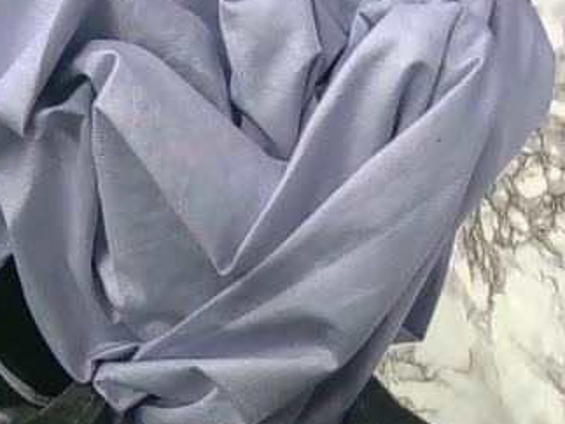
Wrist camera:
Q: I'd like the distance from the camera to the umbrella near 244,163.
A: I'd estimate 102 millimetres.
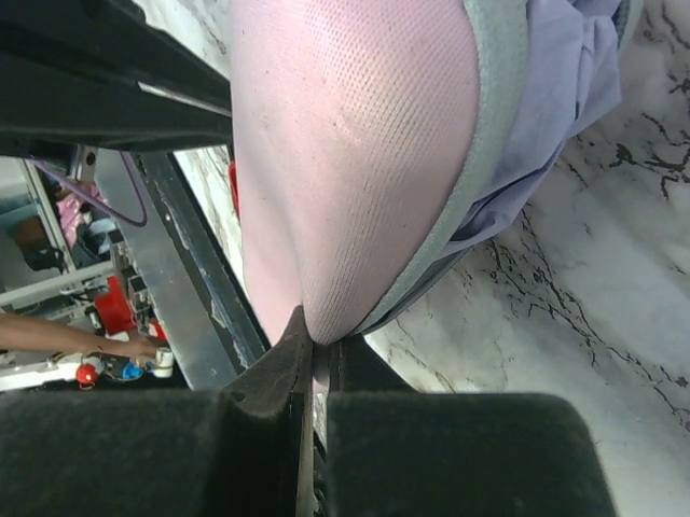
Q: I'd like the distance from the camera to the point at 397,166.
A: I'd estimate 78 millimetres.
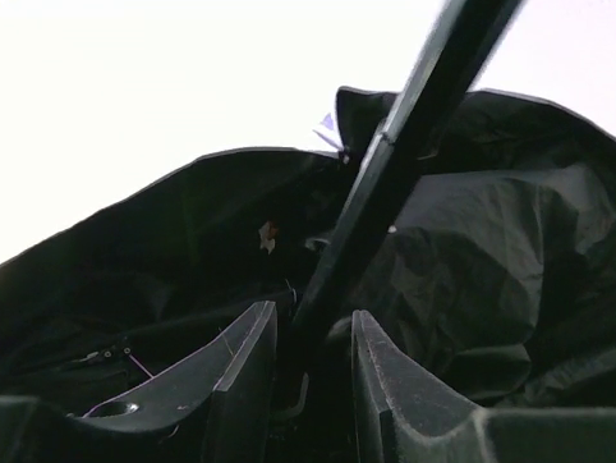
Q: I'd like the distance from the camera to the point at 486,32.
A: I'd estimate 71 millimetres.
